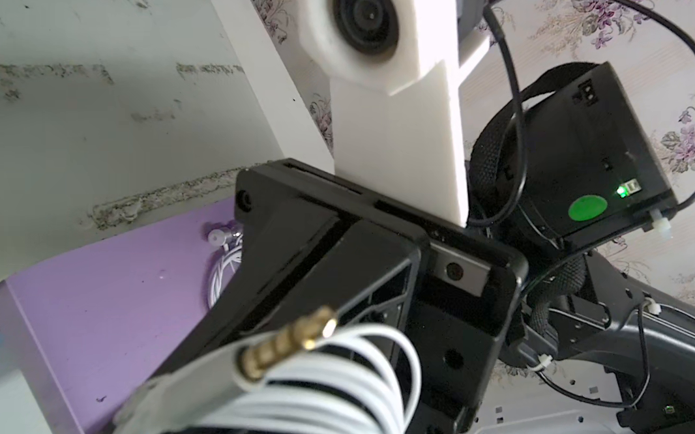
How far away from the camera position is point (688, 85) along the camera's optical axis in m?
0.583

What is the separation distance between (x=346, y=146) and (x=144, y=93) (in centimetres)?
18.1

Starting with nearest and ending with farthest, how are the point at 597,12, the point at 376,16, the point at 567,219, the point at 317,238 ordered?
the point at 376,16
the point at 317,238
the point at 567,219
the point at 597,12

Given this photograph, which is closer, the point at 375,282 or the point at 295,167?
the point at 375,282

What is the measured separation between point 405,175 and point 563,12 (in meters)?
0.656

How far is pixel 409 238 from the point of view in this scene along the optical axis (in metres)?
0.128

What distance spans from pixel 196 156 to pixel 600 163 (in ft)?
0.740

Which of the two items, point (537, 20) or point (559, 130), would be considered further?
point (537, 20)

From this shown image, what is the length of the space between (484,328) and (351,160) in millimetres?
65

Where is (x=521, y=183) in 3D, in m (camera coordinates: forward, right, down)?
(0.184, 0.076, -0.014)

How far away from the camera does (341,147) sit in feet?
0.463

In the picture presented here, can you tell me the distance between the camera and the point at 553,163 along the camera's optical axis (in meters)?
0.179

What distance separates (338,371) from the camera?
86 mm

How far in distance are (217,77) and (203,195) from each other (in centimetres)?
9.1

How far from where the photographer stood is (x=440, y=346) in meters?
0.136

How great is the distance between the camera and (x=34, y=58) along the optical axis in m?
0.231

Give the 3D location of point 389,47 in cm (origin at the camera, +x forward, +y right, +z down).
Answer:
(10.3, 1.0, -3.7)

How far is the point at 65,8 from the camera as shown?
0.252m

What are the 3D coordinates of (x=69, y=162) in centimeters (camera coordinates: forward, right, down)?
(22.6, -13.2, -2.4)

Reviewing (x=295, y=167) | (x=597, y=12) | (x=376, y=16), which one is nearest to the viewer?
(x=376, y=16)

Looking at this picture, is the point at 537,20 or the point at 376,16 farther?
the point at 537,20

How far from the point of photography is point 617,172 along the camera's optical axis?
0.165 metres

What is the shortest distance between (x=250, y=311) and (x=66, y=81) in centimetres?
19.1
